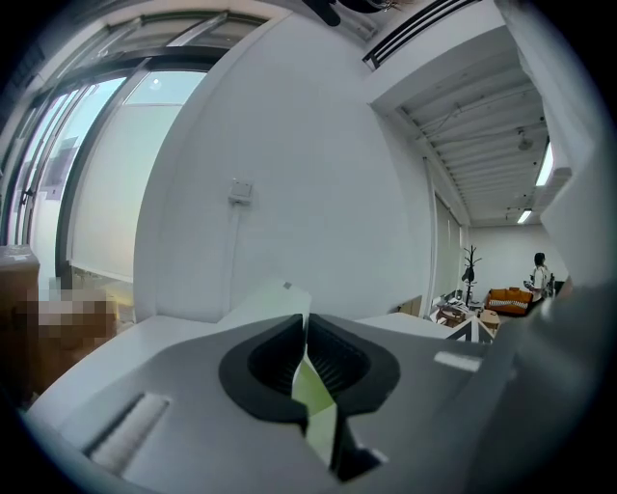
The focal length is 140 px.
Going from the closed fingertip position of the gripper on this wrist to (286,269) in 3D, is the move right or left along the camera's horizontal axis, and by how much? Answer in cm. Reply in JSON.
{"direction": "left", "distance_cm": 8.5}

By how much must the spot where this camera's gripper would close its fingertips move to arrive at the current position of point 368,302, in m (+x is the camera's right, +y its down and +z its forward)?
(0.384, 0.313, 0.703)

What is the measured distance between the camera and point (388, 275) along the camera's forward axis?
90.7cm

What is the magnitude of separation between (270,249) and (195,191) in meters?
0.369

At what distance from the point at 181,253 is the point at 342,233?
712 mm

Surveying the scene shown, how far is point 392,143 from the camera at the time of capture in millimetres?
1076

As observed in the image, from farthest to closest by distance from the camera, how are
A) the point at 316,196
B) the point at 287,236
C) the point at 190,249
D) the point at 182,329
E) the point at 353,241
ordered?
the point at 353,241, the point at 316,196, the point at 287,236, the point at 190,249, the point at 182,329

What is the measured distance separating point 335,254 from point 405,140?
5.495 feet

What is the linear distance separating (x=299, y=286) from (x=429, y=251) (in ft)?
5.111

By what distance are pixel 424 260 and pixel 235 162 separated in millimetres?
1741

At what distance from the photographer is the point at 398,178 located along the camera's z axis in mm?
1047

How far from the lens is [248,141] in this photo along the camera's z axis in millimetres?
534

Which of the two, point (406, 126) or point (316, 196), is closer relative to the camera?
point (316, 196)

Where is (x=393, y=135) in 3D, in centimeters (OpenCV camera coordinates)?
(88.3, -107.2, 111.2)

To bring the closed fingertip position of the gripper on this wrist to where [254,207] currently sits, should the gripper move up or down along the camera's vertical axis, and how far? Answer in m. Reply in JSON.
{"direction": "up", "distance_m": 0.193}

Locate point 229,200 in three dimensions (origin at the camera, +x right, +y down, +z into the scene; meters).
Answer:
(-0.286, -0.163, 0.504)

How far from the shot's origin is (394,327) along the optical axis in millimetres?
515

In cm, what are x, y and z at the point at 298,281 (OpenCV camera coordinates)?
(-2.9, 16.6, 61.7)

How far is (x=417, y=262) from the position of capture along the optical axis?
1.143m

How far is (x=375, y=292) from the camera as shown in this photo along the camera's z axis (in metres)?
0.841

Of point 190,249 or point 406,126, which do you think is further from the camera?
point 406,126

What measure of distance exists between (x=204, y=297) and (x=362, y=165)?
3.602 feet

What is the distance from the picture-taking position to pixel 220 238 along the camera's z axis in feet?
1.612

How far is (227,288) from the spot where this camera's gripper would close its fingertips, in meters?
0.501

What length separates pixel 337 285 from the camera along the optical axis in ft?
2.329

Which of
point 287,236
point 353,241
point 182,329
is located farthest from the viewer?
point 353,241

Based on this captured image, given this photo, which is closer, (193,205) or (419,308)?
(193,205)
